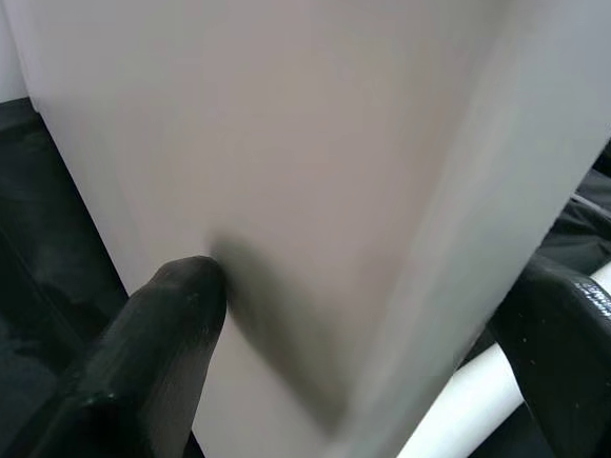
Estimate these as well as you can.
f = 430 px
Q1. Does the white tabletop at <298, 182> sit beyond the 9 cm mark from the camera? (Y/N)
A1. N

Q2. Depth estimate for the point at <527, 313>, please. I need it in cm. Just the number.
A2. 7.4

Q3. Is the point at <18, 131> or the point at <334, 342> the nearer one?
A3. point at <334, 342>

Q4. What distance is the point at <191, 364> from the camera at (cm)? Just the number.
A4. 7.4

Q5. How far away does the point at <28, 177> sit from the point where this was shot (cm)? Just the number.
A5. 34.1

